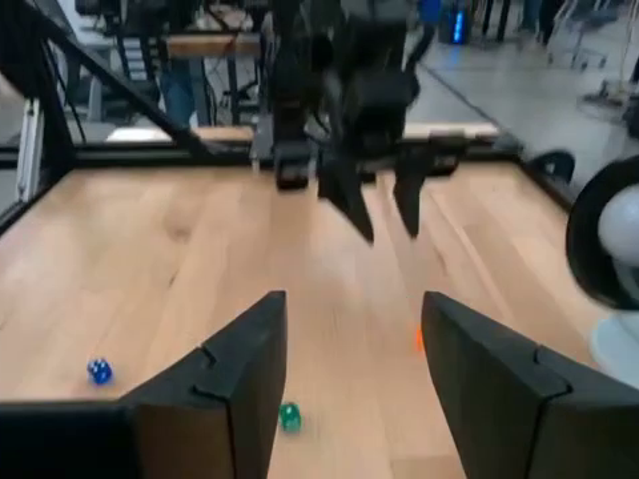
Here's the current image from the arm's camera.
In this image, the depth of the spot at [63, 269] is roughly 46.5 cm.
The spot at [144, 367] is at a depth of 35.2 cm.
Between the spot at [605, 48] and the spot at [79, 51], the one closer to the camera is the spot at [79, 51].
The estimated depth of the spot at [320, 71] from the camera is 47.0 cm.
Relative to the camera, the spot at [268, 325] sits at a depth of 8.3 cm.
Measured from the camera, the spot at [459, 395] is 8.6 cm away.
